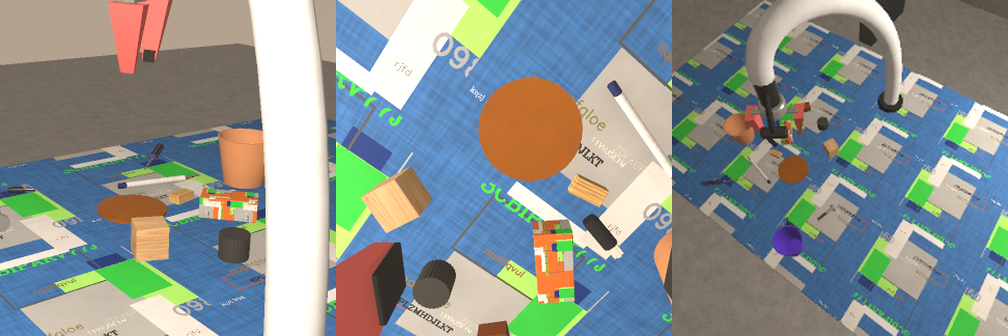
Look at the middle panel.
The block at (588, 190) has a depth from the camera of 11.6 inches.
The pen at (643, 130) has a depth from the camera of 11.0 inches.
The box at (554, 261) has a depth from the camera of 11.8 inches.
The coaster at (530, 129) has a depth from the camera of 11.4 inches.
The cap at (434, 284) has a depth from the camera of 12.3 inches.
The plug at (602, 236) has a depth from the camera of 12.1 inches.
